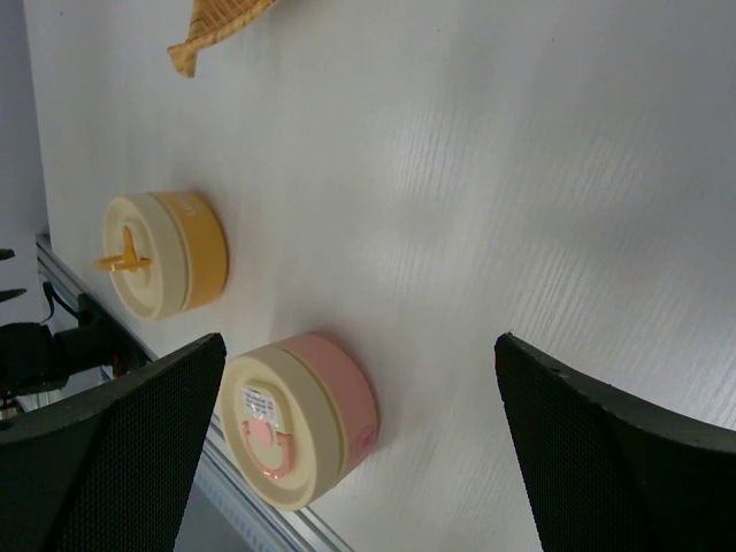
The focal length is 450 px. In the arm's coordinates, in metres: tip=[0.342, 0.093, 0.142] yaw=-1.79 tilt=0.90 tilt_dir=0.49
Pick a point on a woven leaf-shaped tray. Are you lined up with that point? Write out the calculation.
Woven leaf-shaped tray: at (215, 17)
Spot straight below the gripper: (507, 274)
Gap right in the picture ≈ -0.203 m
Gap up in the picture ≈ 0.156 m
Picture right, in the arm's axes = (cos(yaw), sin(yaw)) = (cos(-1.79), sin(-1.79)) = (-0.217, -0.976)
Picture up, in the arm's axes = (-sin(yaw), cos(yaw)) = (0.976, -0.217)
Move = gap right × picture right + gap up × picture up = -0.203 × (-0.217, -0.976) + 0.156 × (0.976, -0.217) = (0.196, 0.164) m
New position = tip + move = (0.342, 0.093) + (0.196, 0.164) = (0.538, 0.257) m
Length of the move = √(0.196² + 0.164²) = 0.256 m
Lined up (within 0.02 m)? 0.256 ≥ 0.02, so no
